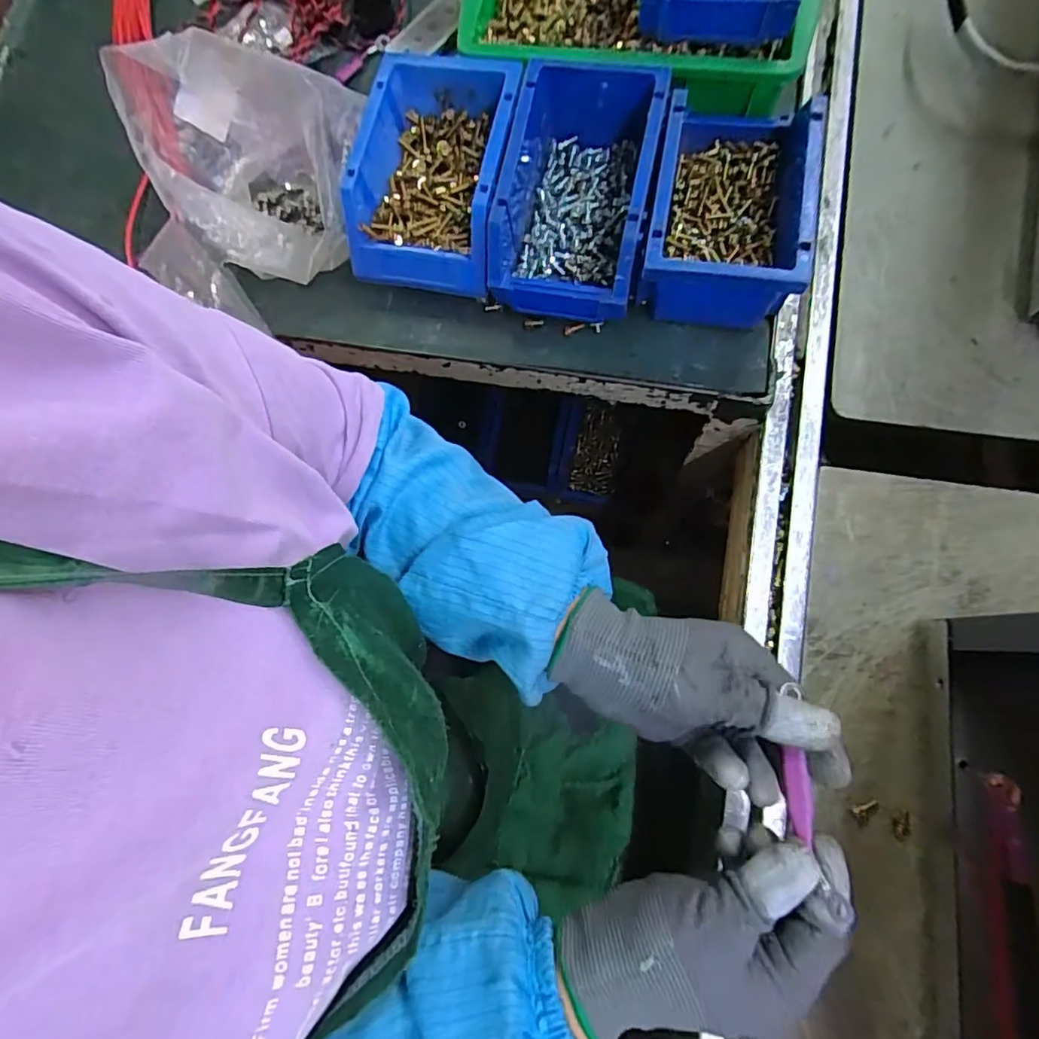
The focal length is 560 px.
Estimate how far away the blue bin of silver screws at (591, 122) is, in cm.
41.4
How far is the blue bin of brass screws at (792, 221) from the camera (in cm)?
40.4
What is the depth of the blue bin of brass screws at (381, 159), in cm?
43.0
